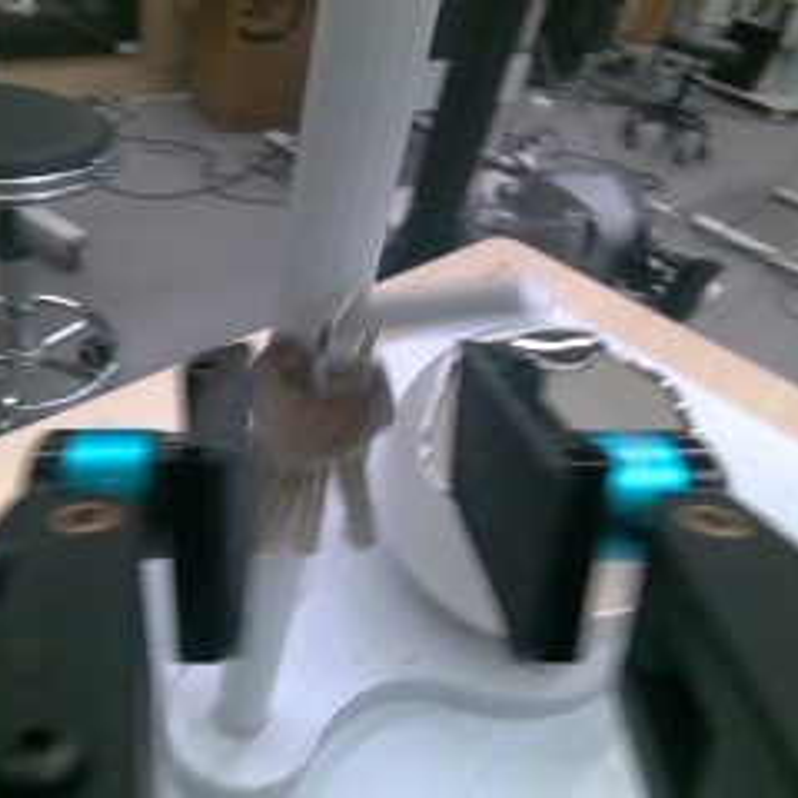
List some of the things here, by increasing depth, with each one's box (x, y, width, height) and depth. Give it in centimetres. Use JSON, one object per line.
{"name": "white stand", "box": [193, 0, 246, 738], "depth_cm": 12.0}
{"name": "round silver-rimmed mirror", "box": [369, 329, 326, 309], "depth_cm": 31.4}
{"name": "cardboard box", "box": [190, 0, 126, 130], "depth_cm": 247.4}
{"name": "black office chair", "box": [622, 33, 123, 130], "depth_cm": 343.1}

